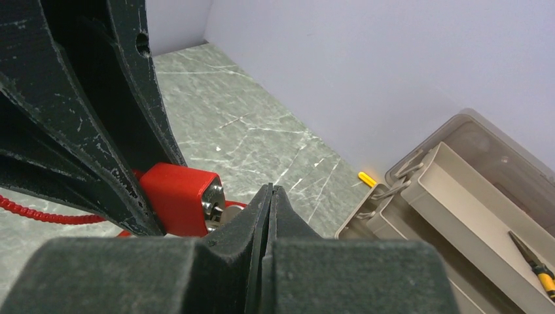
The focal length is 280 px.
Would you say the point at (x=468, y=193) or the point at (x=177, y=187) is farther from the camera? Answer: The point at (x=468, y=193)
Would you say the point at (x=440, y=118) or the point at (x=130, y=80) is farther from the camera? Answer: The point at (x=440, y=118)
Would you say the point at (x=21, y=259) or the point at (x=466, y=72) is farther from the camera? Answer: The point at (x=466, y=72)
Can you tell how far the point at (x=318, y=220) is from the camera? Answer: 636 millimeters
